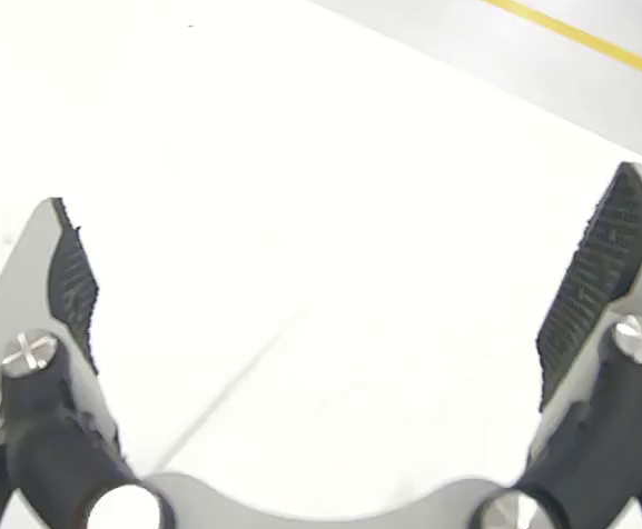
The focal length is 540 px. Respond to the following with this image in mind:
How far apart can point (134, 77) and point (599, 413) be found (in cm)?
36.8

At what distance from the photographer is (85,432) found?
0.08 metres

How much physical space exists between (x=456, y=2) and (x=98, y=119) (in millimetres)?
1881

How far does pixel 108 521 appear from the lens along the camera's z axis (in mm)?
60

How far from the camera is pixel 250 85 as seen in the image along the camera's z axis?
0.38 meters

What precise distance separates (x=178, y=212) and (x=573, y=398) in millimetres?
267

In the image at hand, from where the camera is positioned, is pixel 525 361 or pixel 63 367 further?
pixel 525 361

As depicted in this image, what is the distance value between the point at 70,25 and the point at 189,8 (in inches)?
3.84

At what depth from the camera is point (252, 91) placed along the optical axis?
37.6 centimetres

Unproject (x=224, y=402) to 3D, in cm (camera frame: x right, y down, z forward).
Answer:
(-4.6, 6.4, 26.6)

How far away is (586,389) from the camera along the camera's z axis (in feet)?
0.25

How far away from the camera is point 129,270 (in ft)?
0.94

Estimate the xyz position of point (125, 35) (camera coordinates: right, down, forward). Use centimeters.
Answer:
(-15.1, -17.7, 38.3)

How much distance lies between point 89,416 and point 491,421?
24.3cm

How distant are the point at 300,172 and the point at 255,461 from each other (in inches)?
6.81

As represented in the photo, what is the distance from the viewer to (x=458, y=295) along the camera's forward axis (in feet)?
1.05

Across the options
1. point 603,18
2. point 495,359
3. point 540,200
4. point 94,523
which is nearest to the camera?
point 94,523

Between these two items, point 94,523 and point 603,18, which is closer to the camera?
point 94,523

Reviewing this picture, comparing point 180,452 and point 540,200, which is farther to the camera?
point 540,200

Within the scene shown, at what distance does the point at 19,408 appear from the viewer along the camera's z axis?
78mm

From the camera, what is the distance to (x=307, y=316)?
11.63 inches

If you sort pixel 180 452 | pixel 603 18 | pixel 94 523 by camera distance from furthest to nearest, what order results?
pixel 603 18, pixel 180 452, pixel 94 523

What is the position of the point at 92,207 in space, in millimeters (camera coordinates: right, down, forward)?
(-131, -33, 302)
